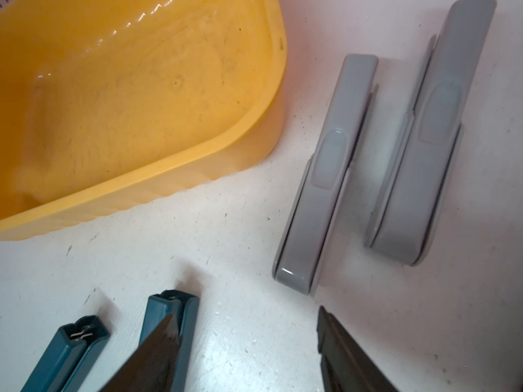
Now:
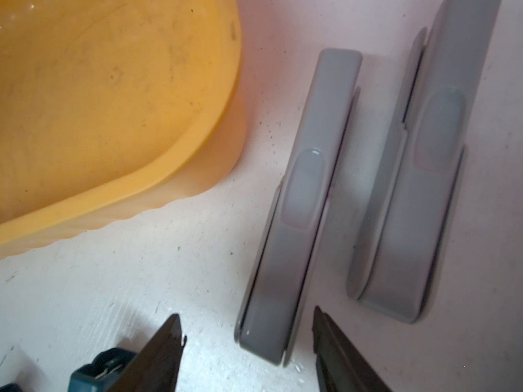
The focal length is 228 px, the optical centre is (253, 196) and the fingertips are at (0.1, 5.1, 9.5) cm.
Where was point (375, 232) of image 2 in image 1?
[385, 194]
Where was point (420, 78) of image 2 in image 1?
[427, 75]
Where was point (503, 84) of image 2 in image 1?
[506, 78]
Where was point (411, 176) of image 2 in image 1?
[416, 149]
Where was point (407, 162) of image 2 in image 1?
[413, 138]
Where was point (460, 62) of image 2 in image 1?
[458, 60]
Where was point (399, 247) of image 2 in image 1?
[404, 204]
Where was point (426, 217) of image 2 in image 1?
[426, 180]
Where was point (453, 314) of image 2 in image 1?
[454, 268]
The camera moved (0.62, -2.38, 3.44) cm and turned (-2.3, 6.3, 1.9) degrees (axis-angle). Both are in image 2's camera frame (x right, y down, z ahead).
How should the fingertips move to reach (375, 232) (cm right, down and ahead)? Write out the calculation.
Match in image 1: (385, 194)
Lens distortion: small
With the camera's turn undone = (385, 194) rotated by (2.3, -6.3, -1.9) degrees = (353, 181)
Shift in y = 181 − 232 = -51 px
Pixels from centre = 181 − 196 = -15 px
Depth = (focal length × move down − pixels from centre × move ahead) / shift = (228 × (-2.38) − (-15) × 3.44) / (-51) = (-542.64 − (-51.6)) / (-51) = -491.04 / (-51) = 9.6 cm
Right of the camera = (x − centre x) × depth / focal length = (375 − 253) × 9.6 / 228 = 5.1 cm
Down from the camera = (y − centre y) × depth / focal length = (232 − 196) × 9.6 / 228 = 1.5 cm
Offset = (right, down, depth) − fingertips = (5.1, 1.5, 9.6) − (0.1, 5.1, 9.5) = (5.0, -3.6, 0.1) cm
Is that point where the fingertips would close? no
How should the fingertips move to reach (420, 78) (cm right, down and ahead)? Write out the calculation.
Match in image 1: (427, 75)
Lens distortion: small
With the camera's turn undone = (427, 75) rotated by (2.3, -6.3, -1.9) degrees = (390, 67)
Shift in x = 390 − 420 = -30 px
Pixels from centre = 390 − 253 = 137 px
Depth = (focal length × move right − pixels from centre × move ahead) / shift = (228 × 0.62 − 137 × 3.44) / (-30) = (141.36 − 471.28) / (-30) = -329.92 / (-30) = 11.0 cm
Right of the camera ≈ 8.1 cm
Down from the camera ≈ -5.3 cm
Offset = (right, down, depth) − fingertips = (8.1, -5.3, 11.0) − (0.1, 5.1, 9.5) = (8.0, -10.4, 1.5) cm
Is that point where the fingertips would close? no
